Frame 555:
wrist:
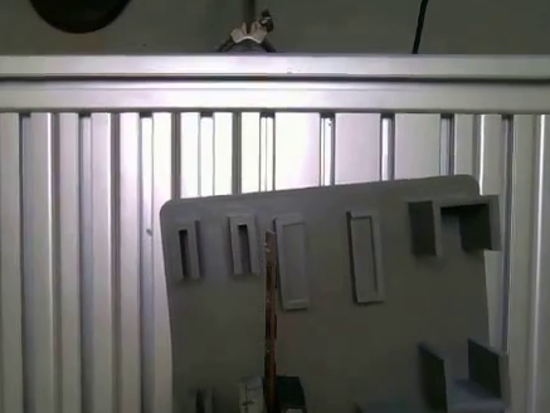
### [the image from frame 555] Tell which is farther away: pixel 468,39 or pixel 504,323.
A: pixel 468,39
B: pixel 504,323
A

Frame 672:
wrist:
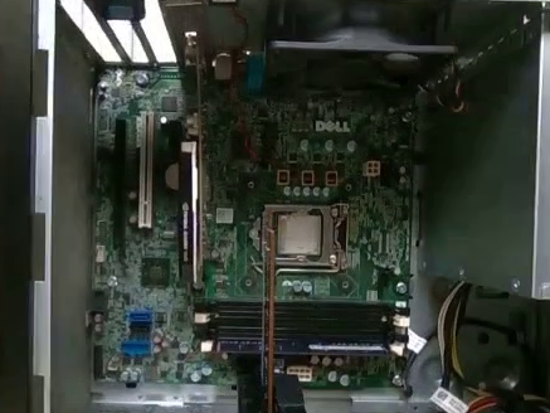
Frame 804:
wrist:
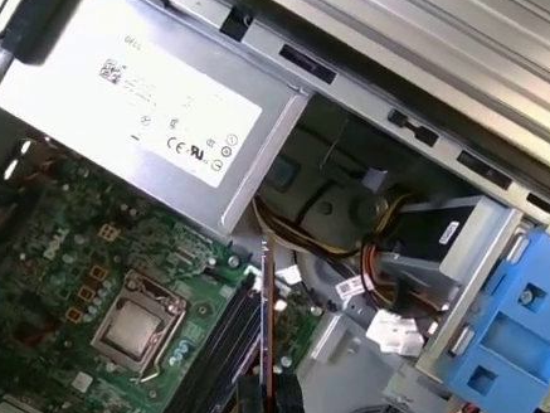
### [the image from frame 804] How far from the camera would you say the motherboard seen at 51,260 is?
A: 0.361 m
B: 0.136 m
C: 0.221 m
A

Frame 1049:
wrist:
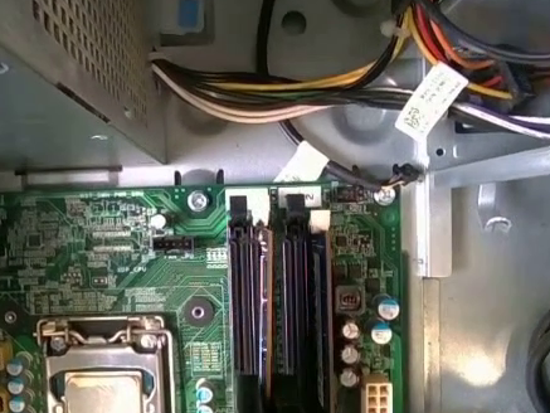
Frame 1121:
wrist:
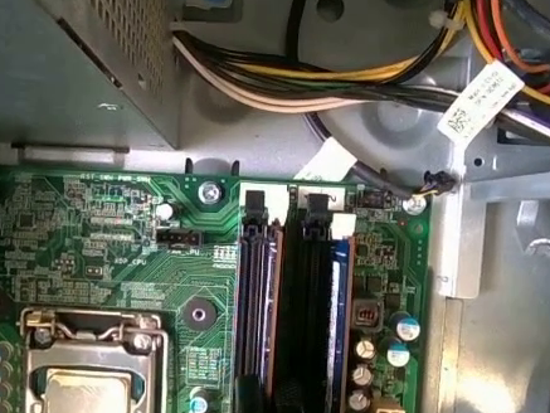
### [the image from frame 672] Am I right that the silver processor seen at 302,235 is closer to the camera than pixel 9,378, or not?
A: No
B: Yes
A

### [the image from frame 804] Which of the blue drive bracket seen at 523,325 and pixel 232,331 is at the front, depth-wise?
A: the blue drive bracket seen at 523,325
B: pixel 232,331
A

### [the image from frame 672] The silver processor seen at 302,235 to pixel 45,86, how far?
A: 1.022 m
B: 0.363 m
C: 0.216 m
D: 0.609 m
C

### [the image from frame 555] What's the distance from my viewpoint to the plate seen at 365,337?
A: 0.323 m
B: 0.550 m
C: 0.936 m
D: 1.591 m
A

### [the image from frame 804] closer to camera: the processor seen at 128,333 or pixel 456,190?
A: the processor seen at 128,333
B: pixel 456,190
B

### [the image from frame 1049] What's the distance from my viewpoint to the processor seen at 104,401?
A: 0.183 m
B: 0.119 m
A

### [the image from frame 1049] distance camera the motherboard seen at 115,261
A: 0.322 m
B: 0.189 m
B

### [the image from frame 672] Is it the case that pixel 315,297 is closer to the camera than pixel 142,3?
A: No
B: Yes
A

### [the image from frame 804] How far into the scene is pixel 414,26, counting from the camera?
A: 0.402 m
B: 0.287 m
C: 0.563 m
A

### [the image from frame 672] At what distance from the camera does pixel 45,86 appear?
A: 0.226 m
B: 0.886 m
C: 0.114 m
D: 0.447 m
A

